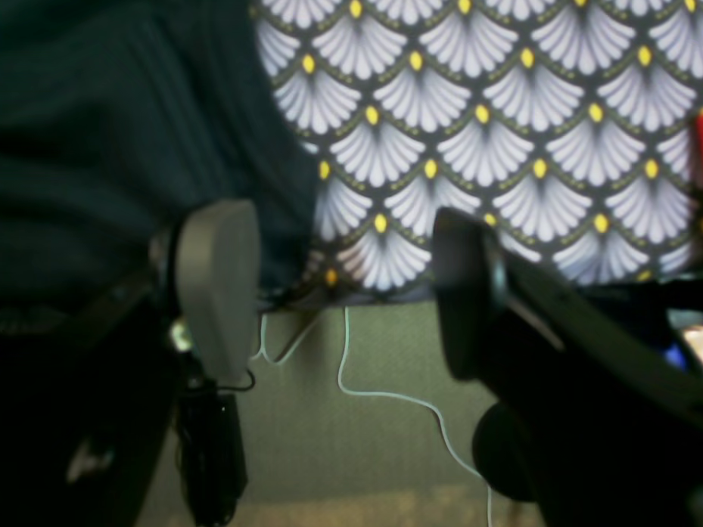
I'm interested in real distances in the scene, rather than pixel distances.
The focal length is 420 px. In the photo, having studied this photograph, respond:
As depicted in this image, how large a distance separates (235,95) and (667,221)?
0.161m

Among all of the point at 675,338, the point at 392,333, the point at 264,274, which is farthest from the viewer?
the point at 392,333

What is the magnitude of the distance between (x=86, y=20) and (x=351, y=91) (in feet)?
0.321

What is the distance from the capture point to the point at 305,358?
0.843m

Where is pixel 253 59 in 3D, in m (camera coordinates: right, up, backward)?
(-0.035, 0.072, -0.146)

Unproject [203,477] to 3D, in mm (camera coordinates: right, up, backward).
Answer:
(-292, -423, -809)

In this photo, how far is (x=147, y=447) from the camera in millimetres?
78

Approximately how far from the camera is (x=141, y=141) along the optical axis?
0.143 m

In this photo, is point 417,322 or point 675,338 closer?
point 675,338

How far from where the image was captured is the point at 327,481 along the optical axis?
0.845 metres

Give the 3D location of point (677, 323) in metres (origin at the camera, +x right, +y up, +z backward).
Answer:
(0.151, -0.028, -0.195)

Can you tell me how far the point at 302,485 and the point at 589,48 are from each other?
89.5 centimetres

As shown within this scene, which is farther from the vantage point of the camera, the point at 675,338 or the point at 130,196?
the point at 675,338

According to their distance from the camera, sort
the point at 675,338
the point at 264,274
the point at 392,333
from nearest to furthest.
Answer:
the point at 264,274 → the point at 675,338 → the point at 392,333

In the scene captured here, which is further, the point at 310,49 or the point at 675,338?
the point at 675,338

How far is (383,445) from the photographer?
33.31 inches

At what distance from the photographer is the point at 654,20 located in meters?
0.150

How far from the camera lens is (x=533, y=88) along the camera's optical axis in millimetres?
151

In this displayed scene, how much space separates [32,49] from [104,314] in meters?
0.133

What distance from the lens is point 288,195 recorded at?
14.3 centimetres

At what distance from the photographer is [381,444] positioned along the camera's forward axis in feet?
2.776

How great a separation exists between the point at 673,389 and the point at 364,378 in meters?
0.818

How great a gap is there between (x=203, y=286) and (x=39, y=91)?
0.414 ft
